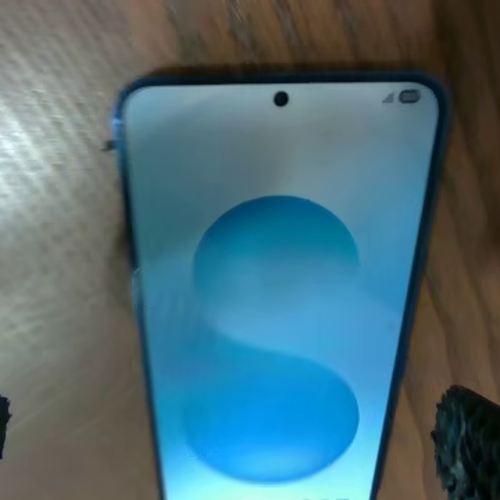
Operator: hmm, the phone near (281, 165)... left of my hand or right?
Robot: Right for the phone near (281, 165).
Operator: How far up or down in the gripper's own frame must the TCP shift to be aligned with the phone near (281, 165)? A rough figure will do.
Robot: Go 4 centimeters up.
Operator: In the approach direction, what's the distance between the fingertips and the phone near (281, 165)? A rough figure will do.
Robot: It's 4 centimeters.
